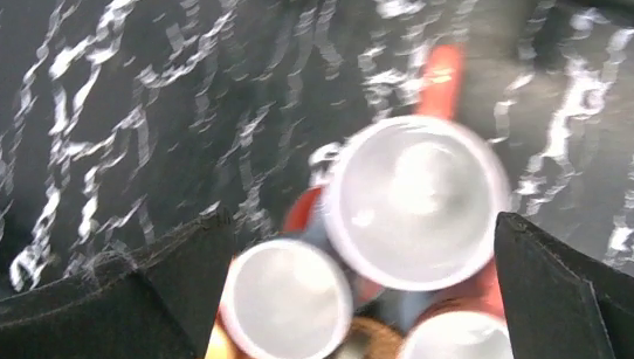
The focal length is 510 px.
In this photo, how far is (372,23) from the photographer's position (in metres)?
0.33

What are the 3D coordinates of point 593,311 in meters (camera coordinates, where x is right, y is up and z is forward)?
(0.044, -0.021, 0.076)

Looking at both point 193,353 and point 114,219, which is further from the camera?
point 114,219

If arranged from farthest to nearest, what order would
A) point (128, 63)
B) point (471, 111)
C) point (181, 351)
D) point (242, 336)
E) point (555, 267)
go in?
1. point (128, 63)
2. point (471, 111)
3. point (242, 336)
4. point (181, 351)
5. point (555, 267)

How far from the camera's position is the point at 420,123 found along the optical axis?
223 mm

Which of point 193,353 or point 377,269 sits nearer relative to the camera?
point 193,353

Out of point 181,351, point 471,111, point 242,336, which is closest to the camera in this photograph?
point 181,351

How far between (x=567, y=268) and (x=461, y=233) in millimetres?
135

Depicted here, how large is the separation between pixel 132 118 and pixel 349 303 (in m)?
0.23

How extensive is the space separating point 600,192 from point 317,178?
0.608ft

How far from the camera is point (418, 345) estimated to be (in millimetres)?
260

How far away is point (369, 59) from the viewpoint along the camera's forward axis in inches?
13.03

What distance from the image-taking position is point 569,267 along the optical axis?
92 mm

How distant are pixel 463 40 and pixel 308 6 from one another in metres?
0.11

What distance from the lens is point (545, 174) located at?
0.31 metres

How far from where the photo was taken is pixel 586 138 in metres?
0.29

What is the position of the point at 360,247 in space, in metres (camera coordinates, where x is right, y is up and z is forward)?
(0.021, -0.032, 0.239)

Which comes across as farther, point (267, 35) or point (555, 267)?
point (267, 35)

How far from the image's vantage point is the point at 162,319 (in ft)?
0.35

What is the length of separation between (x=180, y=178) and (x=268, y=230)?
0.08 meters

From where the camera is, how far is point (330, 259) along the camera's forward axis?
10.48 inches

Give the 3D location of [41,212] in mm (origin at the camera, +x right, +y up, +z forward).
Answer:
(-214, -25, 430)

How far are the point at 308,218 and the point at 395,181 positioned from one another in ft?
0.44
